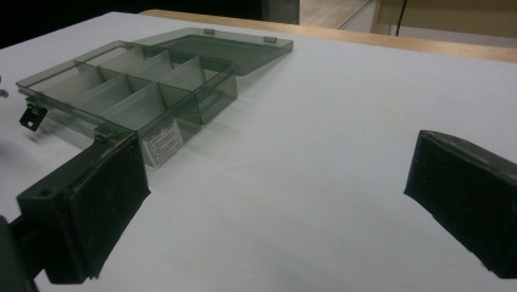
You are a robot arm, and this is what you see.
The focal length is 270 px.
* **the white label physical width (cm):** 3
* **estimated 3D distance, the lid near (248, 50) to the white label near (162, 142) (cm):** 23
